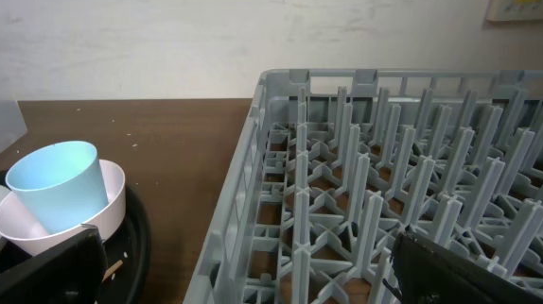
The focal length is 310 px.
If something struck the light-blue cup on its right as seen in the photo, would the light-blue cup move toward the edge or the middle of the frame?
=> The edge.
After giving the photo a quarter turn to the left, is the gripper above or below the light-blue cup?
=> Above.
